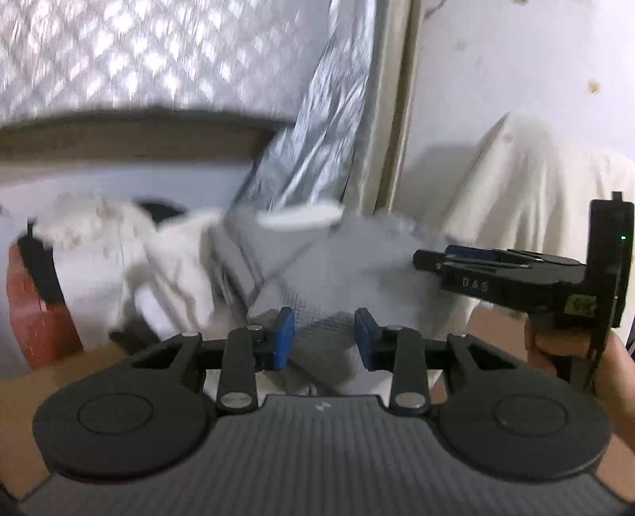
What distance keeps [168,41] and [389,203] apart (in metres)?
0.939

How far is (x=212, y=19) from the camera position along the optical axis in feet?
1.494

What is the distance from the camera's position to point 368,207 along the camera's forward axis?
108.3 cm

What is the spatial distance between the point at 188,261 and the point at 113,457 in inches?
7.58

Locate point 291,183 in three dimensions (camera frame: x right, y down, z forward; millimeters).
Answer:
(-90, -236, 916)

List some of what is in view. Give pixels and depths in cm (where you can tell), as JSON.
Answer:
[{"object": "quilted silver sheet", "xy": [139, 51], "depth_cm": 38.2}, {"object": "dark ledge", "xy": [130, 139], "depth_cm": 52.7}, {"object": "cream cloth", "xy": [528, 186], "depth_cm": 69.3}, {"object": "pale wall", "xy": [515, 58], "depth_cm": 78.9}, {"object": "grey garment", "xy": [349, 270]}]

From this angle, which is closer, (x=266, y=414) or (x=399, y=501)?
(x=399, y=501)

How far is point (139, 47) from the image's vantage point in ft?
1.244

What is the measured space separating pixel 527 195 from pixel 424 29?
35.27 inches

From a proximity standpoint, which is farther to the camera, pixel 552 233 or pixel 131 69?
pixel 552 233

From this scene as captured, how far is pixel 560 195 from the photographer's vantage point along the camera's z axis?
2.063ft

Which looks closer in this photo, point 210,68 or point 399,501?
point 399,501

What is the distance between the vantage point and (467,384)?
0.212 feet

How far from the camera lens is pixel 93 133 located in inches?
17.30

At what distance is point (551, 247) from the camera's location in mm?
650

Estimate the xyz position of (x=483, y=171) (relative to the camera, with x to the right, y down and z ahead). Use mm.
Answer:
(504, -271, 798)

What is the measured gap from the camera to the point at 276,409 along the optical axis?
6.1cm

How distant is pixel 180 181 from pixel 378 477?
2.587 feet
